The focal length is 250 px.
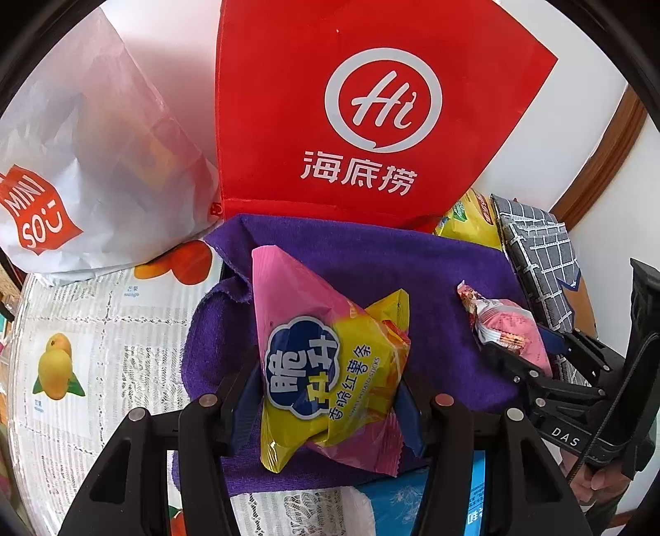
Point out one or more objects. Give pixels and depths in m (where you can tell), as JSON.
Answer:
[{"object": "pink-and-yellow snack bag", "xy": [330, 367], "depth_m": 0.086}, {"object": "white shopping bag", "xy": [83, 156]}, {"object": "fruit-printed sheet", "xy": [103, 350]}, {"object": "red bag", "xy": [371, 107], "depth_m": 0.137}, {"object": "purple towel", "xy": [433, 280], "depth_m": 0.257}]

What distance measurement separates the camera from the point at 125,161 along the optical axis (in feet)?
0.368

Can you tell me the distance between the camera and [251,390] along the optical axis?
8.5 cm

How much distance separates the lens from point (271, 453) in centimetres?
8.9

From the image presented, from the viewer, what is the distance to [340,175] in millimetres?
188

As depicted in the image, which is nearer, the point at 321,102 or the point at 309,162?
the point at 321,102

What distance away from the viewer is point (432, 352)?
8.52 inches

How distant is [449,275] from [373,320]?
0.699 ft

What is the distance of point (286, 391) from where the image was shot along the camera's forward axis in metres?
0.087

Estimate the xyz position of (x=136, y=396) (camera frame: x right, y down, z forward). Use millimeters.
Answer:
(-145, 85, 141)

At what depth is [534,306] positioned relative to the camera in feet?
0.801

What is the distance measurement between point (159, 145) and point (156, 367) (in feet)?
0.558

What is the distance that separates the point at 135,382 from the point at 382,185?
259 mm

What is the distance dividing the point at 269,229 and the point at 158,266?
0.369ft

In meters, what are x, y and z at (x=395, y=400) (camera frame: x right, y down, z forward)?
(0.028, 0.046, 0.092)

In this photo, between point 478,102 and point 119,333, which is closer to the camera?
point 478,102

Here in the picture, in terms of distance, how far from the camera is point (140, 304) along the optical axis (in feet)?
0.583

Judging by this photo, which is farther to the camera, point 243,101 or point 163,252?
point 163,252
